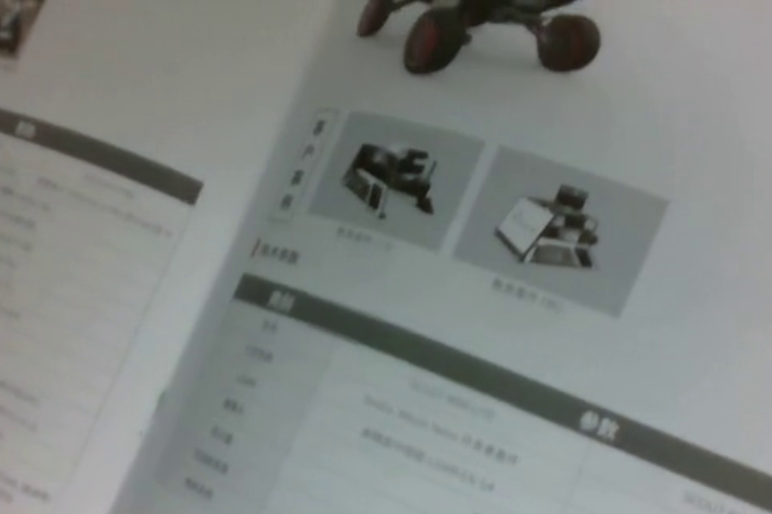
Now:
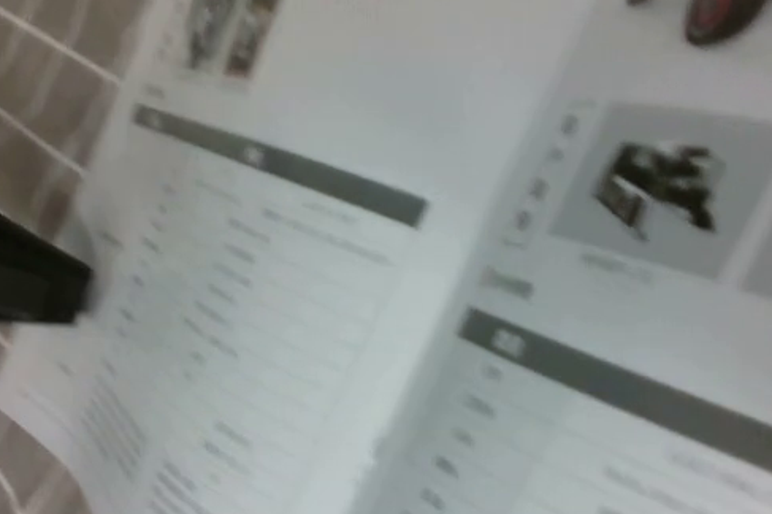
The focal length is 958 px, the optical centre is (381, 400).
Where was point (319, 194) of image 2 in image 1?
[95, 173]
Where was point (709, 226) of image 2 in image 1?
[430, 210]
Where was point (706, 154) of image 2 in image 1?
[425, 157]
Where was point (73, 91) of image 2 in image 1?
out of view
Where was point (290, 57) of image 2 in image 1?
[56, 47]
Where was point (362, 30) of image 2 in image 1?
[128, 30]
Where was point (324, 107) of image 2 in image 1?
[94, 95]
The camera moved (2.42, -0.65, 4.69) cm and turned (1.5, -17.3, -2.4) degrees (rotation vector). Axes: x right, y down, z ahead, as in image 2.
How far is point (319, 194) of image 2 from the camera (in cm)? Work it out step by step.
Same point in image 1: (95, 173)
Lens distortion: small
Without the rotation = (95, 173) rotated by (-1.5, 17.3, 2.4) degrees = (402, 203)
Parallax in x = 402 - 319 = 83 px
Pixels from centre = 402 - 381 = 21 px
Depth = (focal length × move right - pixels from centre × move ahead) / parallax = (958 × 2.42 - 21 × 4.69) / 83 = (2318.36 - 98.49) / 83 = 2219.87 / 83 = 26.7 cm
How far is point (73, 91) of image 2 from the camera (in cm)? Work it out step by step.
Same point in image 1: out of view, so can't triangulate
Estimated depth ≈ 41.1 cm
